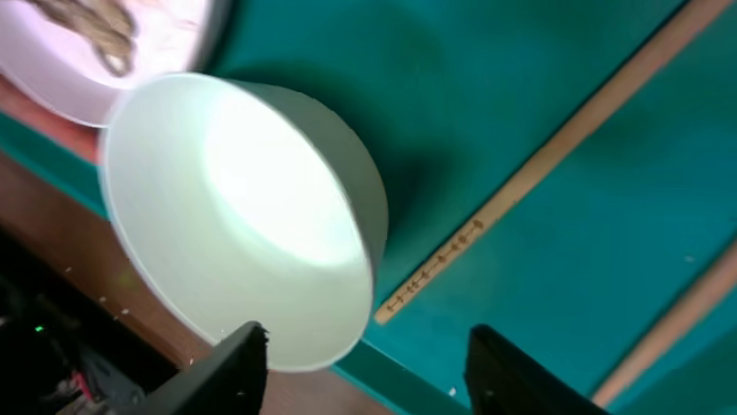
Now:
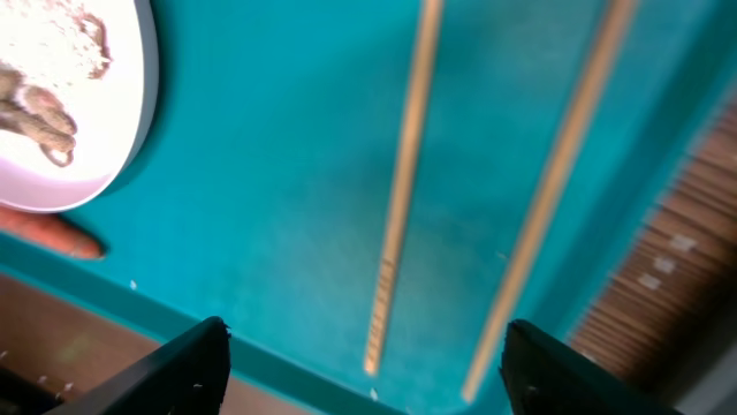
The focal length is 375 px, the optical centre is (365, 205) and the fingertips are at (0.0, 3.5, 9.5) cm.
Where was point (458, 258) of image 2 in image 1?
[609, 246]
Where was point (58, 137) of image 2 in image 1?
[113, 38]
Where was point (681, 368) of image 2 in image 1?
out of view
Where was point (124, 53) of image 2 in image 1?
out of view
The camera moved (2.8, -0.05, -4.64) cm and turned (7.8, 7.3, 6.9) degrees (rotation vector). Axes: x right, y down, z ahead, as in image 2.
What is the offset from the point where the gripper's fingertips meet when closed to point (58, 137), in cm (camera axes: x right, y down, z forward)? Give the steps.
Match in image 1: (113, 38)
Lens distortion: small
With the camera's turn undone = (113, 38) rotated by (-7.8, -7.3, -6.9) degrees = (34, 118)
Shift in x = 34 - 58 = -24 px
Pixels from centre = 34 - 365 = -331 px
Depth = (focal length · move right - pixels from centre · move ahead) / shift = (375 · 2.8 - (-331) · (-4.64)) / (-24) = (1050 - 1535.84) / (-24) = -485.84 / (-24) = 20.2 cm
Right of the camera ≈ -16.7 cm
Down from the camera ≈ -3.7 cm
Offset = (right, down, depth) - fingertips = (-16.7, -3.7, 20.2) - (0.0, 3.5, 9.5) = (-16.7, -7.2, 10.7) cm
Between the fingers? no
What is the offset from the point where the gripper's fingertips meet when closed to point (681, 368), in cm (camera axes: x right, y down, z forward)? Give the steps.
Match in image 1: out of view, so can't triangulate
Depth by eye ≈ 16.5 cm
Right of the camera ≈ 14.1 cm
Down from the camera ≈ 7.2 cm
Offset = (right, down, depth) - fingertips = (14.1, 7.2, 16.5) - (0.0, 3.5, 9.5) = (14.1, 3.7, 7.0) cm
Between the fingers? no
